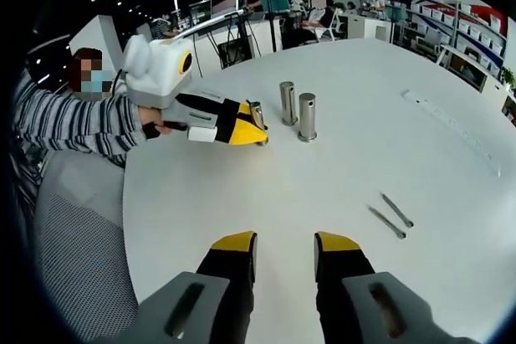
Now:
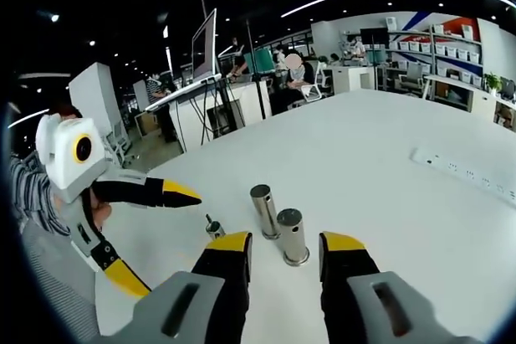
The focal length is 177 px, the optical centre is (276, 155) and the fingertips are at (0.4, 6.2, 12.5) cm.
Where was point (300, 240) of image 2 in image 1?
[312, 117]
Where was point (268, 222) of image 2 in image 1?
[289, 112]
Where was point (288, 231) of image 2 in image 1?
[305, 105]
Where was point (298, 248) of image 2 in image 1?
[309, 125]
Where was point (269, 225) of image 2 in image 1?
[289, 115]
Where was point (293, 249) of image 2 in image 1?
[305, 128]
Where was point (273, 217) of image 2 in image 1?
[292, 108]
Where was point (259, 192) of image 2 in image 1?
[286, 85]
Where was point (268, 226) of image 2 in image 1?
[288, 115]
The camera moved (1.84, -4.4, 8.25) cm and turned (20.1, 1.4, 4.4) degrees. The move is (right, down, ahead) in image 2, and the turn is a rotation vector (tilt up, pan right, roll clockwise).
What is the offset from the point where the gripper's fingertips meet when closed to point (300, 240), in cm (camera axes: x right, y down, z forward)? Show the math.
In image 1: (312, 117)
Lens distortion: too large to triangulate
Depth ~ 13.1 cm
Right of the camera ~ 2.0 cm
Down from the camera ~ 6.9 cm
Offset = (right, down, depth) - fingertips = (2.0, 6.9, 13.1) - (0.4, 6.2, 12.5) = (1.6, 0.7, 0.6) cm
Between the fingers? maybe
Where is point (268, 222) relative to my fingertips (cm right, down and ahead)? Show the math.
In image 1: (289, 112)
Lens distortion: too large to triangulate
Depth ~ 16.9 cm
Right of the camera ~ -0.7 cm
Down from the camera ~ 6.7 cm
Offset = (right, down, depth) - fingertips = (-0.7, 6.7, 16.9) - (0.4, 6.2, 12.5) = (-1.1, 0.5, 4.4) cm
Between the fingers? no
